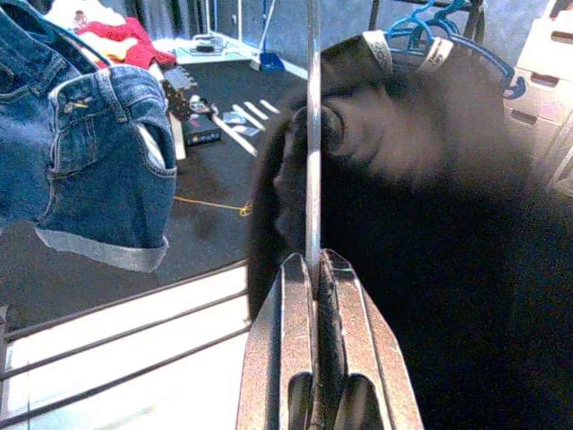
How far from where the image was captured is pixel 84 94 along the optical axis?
1.164ft

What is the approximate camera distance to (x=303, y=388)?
64 mm

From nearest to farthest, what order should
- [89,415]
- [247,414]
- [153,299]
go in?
[247,414], [89,415], [153,299]

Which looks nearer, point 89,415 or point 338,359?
point 338,359

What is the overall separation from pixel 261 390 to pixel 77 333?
111.3 cm

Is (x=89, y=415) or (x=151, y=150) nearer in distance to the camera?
(x=151, y=150)

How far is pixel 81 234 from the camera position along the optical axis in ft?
1.406

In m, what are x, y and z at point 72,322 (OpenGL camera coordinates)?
(-0.593, -0.301, -0.994)

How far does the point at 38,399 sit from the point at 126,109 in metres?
0.833

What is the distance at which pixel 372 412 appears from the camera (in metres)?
0.062

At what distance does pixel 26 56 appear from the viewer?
1.270 feet

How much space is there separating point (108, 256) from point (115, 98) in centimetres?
18.8

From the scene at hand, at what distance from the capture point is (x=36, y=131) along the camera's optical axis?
387 mm

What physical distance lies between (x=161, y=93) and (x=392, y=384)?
403mm

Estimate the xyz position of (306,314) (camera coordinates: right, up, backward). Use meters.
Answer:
(0.004, -0.021, -0.075)

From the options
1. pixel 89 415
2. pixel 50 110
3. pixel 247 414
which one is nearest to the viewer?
pixel 247 414

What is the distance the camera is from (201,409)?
0.874 m

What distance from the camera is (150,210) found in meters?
0.414

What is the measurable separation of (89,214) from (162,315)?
0.703m

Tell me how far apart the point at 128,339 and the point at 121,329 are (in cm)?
3.6

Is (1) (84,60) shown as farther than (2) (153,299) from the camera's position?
No

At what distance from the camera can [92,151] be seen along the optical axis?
1.256 ft

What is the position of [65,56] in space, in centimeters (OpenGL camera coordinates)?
(-24.7, 17.6, -40.3)
